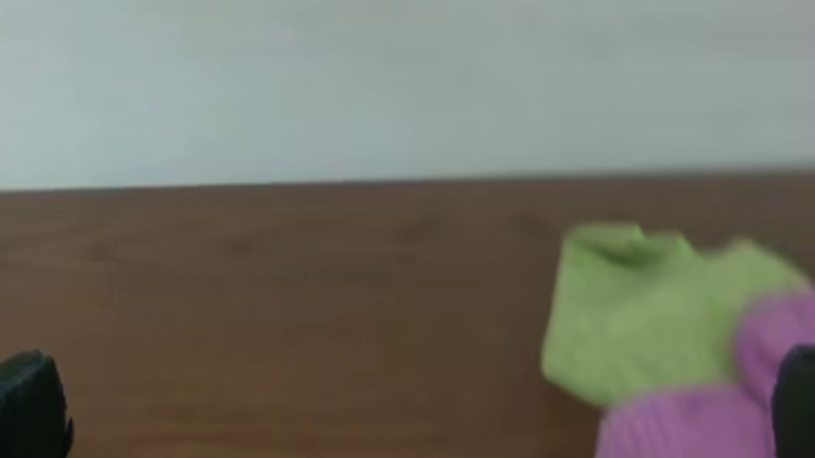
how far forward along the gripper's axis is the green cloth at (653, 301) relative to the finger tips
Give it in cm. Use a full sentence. Ignoring sideways offset, the green cloth at (653, 301) is ahead of the fingertips along the tool axis by 27.7 centimeters.
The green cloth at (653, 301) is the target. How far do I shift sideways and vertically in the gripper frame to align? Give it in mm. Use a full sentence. To line the gripper up with the green cloth at (653, 301) in its own frame, it should move 141 millimeters to the right and 193 millimeters down.
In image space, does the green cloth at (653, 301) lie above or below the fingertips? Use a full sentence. The green cloth at (653, 301) appears above the fingertips in the photo.
